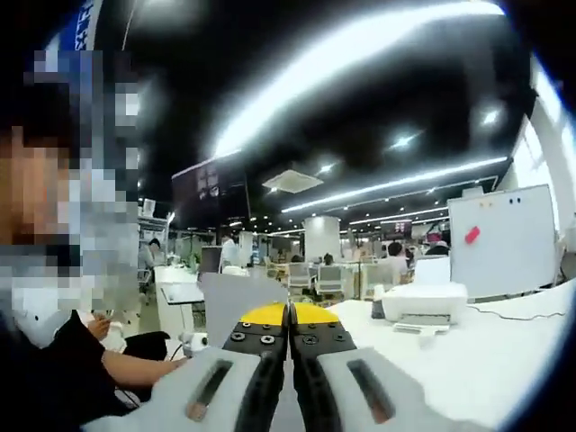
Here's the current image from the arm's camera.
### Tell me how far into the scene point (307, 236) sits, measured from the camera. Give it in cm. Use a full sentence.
In this image, the depth of point (307, 236) is roughly 496.7 centimetres.

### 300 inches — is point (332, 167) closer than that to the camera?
Yes

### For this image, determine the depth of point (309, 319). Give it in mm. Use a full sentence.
From the viewpoint of this photo, point (309, 319) is 95 millimetres away.

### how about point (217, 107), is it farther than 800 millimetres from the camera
Yes

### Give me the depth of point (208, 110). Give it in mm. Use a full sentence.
The z-distance from the camera to point (208, 110) is 1990 millimetres.

